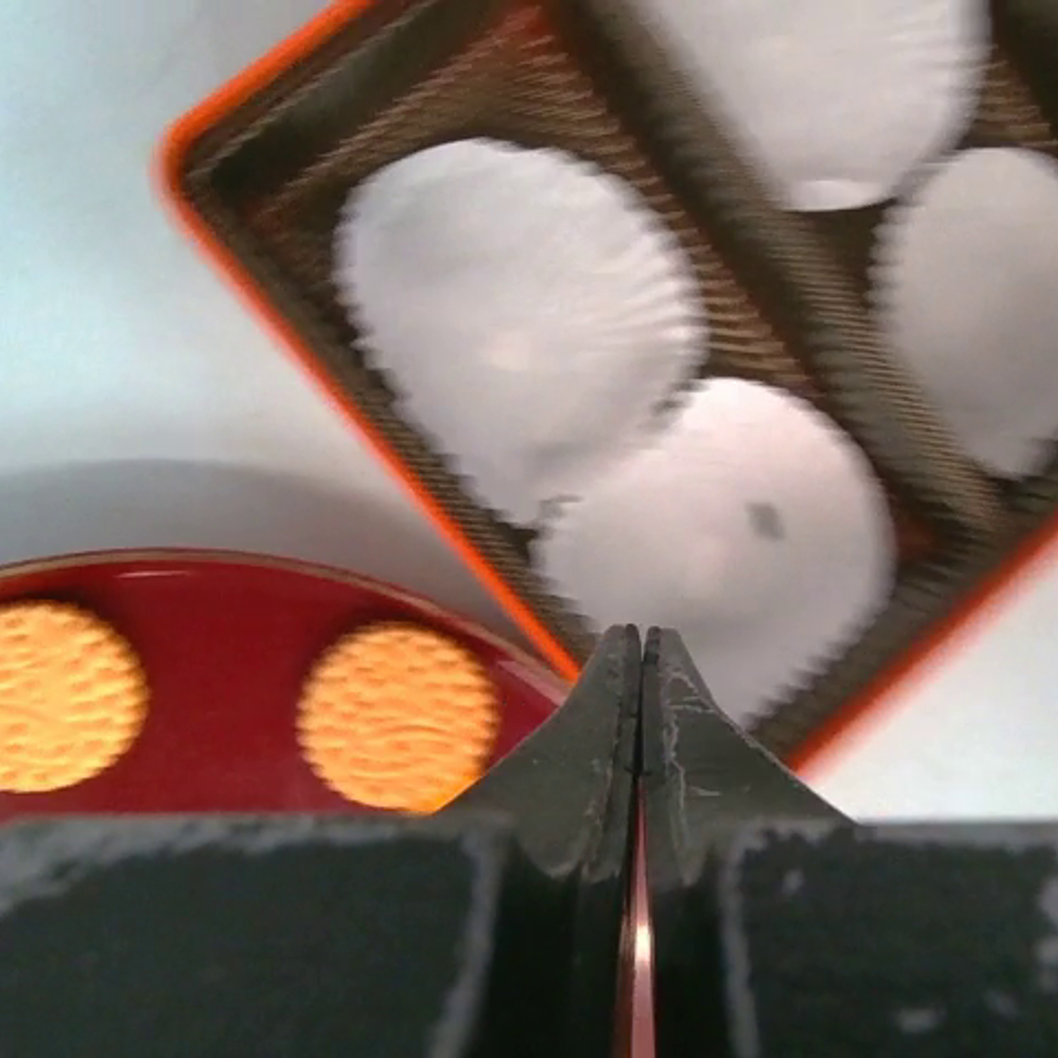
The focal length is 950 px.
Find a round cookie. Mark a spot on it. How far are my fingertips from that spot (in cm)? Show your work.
Where the fingertips would meet: at (642, 646), depth ≈ 14.9 cm
Round cookie: at (34, 688), depth ≈ 23.4 cm
Ahead = object depth − fingertip depth = 23.4 − 14.9 = 8.5 cm
Right of the fingertips ≈ -15.3 cm
Down from the fingertips ≈ 2.1 cm
Total distance = √(ahead² + right² + down²) = √(8.5² + (-15.3)² + 2.1²) = 17.6 cm
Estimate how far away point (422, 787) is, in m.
0.25
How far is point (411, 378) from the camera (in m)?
0.25
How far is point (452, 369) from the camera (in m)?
0.25
